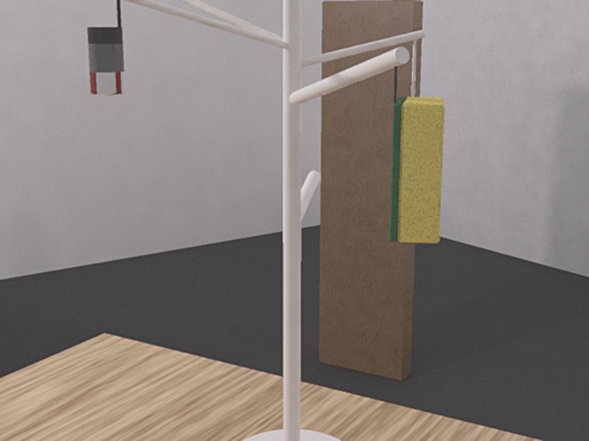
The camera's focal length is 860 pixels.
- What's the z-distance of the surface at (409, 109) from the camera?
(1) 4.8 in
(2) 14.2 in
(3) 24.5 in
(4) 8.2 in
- 3
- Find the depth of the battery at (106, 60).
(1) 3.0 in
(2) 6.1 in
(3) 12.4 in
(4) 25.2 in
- 4
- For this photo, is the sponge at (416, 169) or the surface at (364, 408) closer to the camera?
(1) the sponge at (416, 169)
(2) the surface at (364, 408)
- 1
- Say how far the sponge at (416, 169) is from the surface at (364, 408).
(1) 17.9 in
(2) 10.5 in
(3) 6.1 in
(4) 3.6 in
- 1
